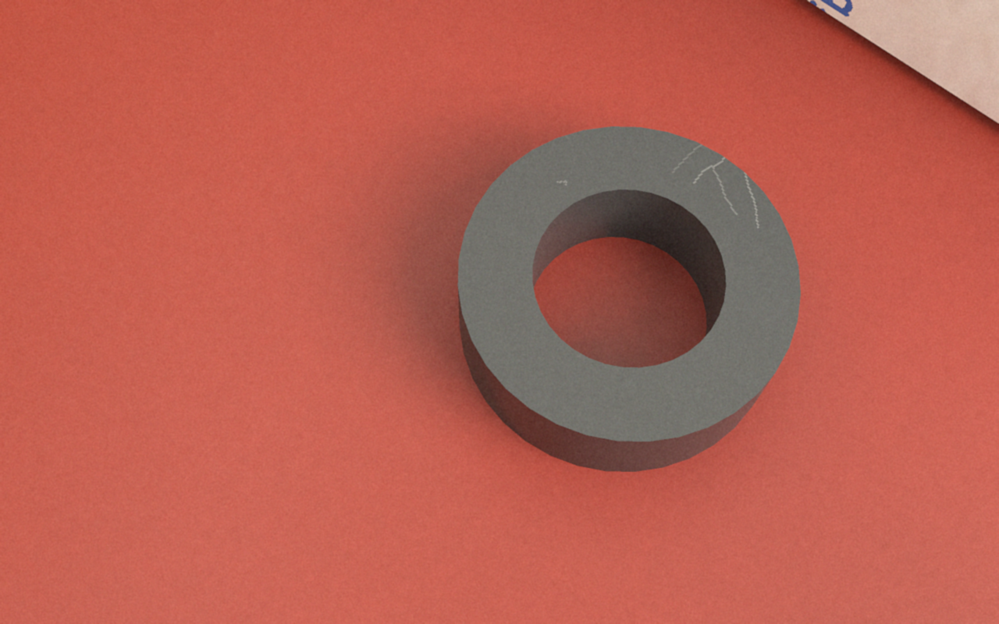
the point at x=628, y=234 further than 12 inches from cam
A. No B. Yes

A

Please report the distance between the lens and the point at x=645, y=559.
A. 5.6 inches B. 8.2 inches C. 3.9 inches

B

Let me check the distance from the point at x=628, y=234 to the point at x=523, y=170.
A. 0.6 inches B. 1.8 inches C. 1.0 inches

C

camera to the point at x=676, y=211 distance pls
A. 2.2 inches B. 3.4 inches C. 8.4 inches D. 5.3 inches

C

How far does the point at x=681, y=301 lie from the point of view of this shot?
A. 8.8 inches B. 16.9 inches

A

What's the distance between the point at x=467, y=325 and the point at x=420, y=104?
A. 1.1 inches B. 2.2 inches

B

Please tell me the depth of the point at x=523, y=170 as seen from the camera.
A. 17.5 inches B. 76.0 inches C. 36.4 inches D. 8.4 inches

D

